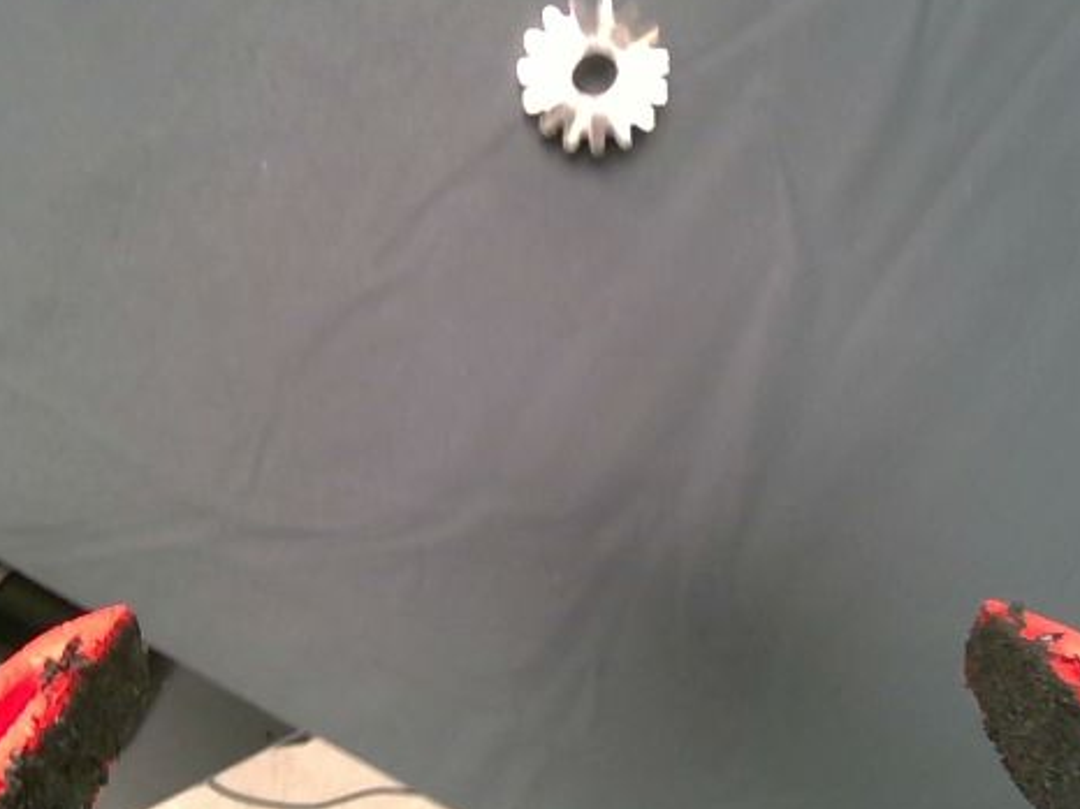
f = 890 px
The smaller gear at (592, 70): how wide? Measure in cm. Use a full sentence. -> A grasp on the smaller gear at (592, 70) requires a jaw opening of about 5.3 cm.
